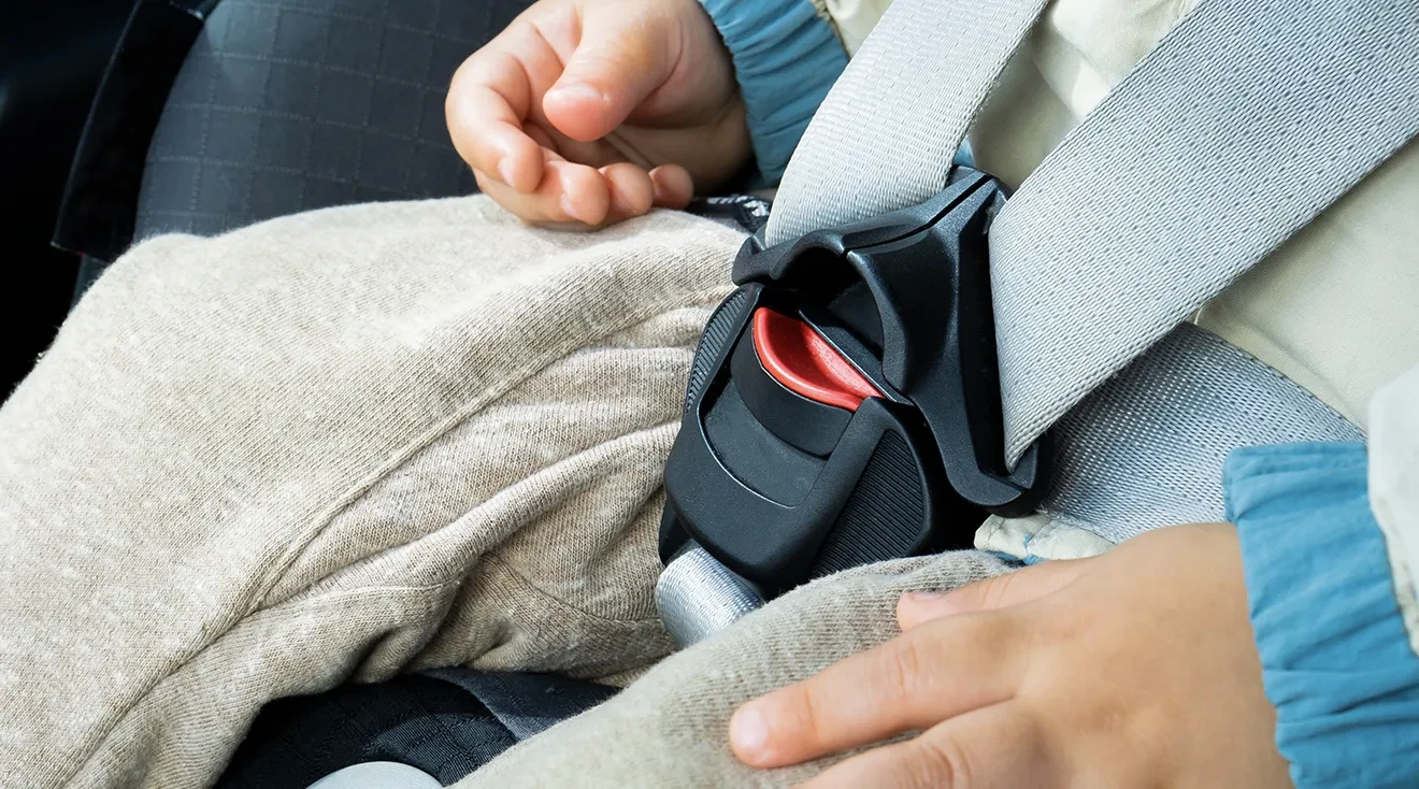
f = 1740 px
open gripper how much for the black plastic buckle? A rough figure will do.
Around 3 inches, I'd say.
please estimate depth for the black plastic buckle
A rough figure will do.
Its depth is about 13 inches.
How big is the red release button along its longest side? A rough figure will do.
About 1 inch.
